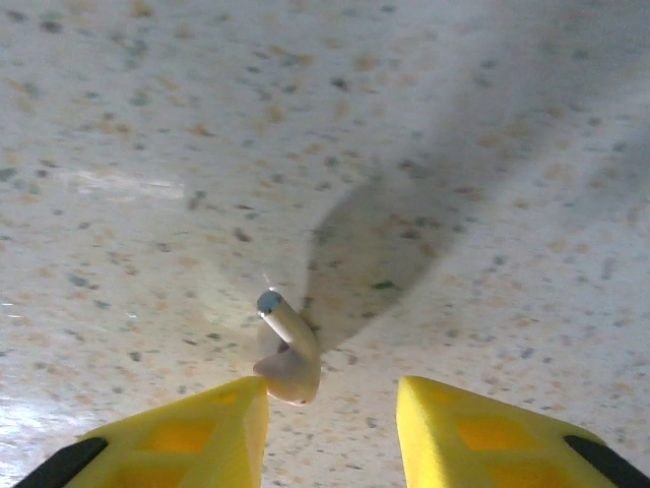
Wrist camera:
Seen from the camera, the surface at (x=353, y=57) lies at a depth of 67 millimeters.
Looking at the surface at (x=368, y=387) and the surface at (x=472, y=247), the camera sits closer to the surface at (x=472, y=247).
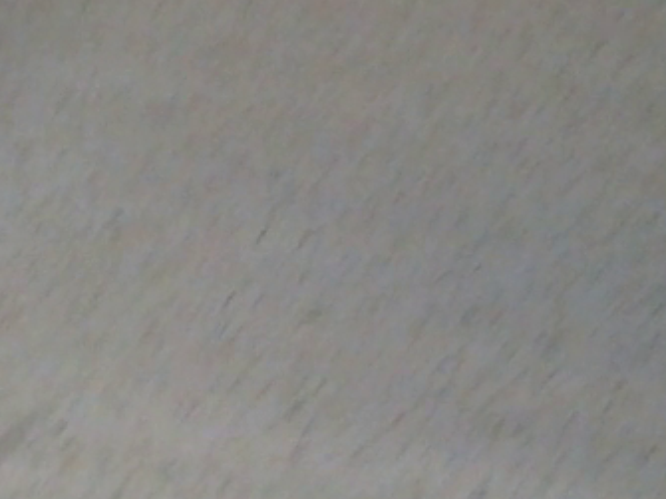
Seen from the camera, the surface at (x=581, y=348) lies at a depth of 331 millimeters.
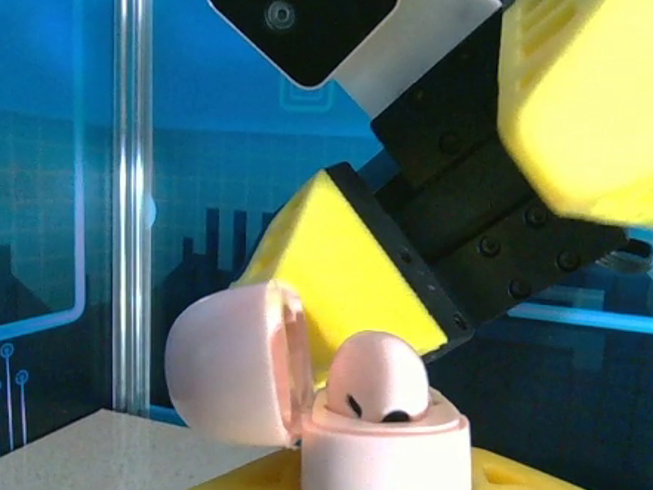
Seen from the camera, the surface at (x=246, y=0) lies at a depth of 160 millimeters.
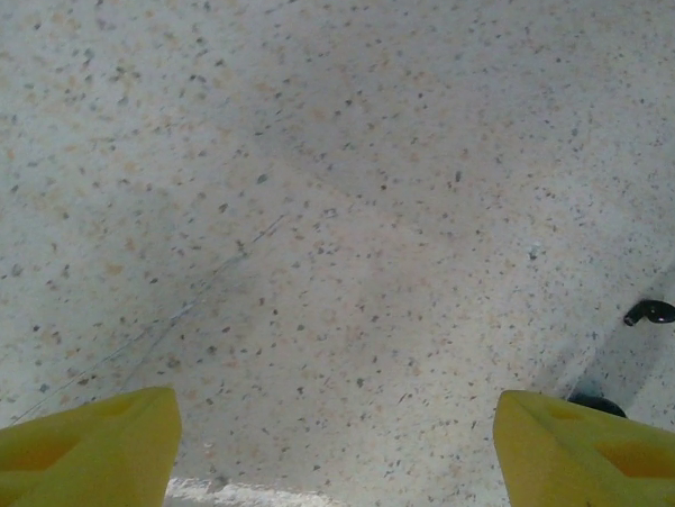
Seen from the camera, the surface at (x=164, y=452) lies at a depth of 85 millimeters.
